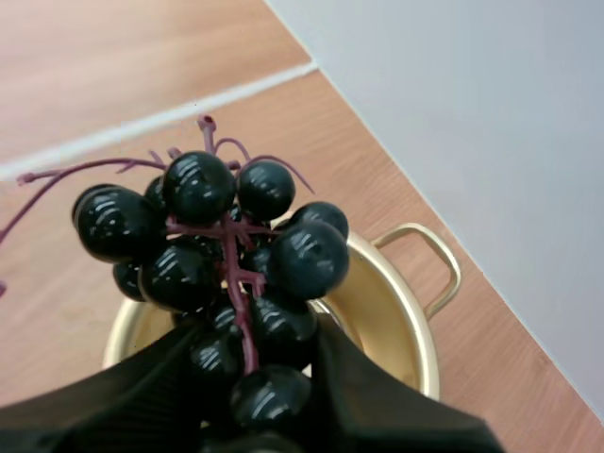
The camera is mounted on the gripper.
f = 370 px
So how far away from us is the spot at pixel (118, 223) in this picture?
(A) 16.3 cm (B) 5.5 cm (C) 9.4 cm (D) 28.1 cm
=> (C) 9.4 cm
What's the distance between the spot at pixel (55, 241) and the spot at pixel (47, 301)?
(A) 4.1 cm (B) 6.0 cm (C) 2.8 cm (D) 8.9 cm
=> (A) 4.1 cm
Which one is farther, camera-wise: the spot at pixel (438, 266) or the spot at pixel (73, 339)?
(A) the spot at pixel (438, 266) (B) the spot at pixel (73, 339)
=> (A) the spot at pixel (438, 266)
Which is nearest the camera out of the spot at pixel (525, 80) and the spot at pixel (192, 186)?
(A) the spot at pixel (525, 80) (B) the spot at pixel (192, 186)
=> (B) the spot at pixel (192, 186)
